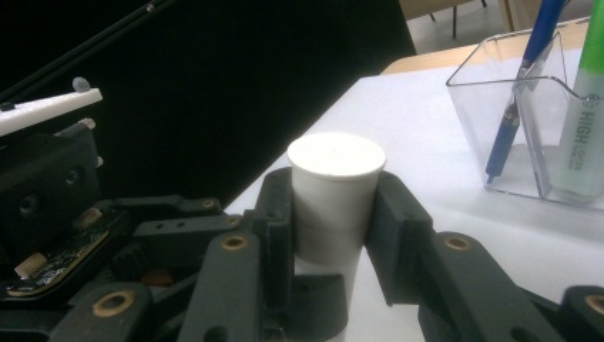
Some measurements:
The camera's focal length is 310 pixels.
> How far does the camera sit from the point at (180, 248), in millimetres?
Roughly 134 millimetres
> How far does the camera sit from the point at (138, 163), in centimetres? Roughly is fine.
Roughly 91 centimetres
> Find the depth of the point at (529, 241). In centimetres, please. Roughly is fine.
Roughly 20 centimetres
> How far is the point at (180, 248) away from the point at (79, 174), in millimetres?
Roughly 49 millimetres
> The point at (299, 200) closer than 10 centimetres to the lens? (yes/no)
Yes
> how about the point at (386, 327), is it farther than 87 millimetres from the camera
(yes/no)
Yes
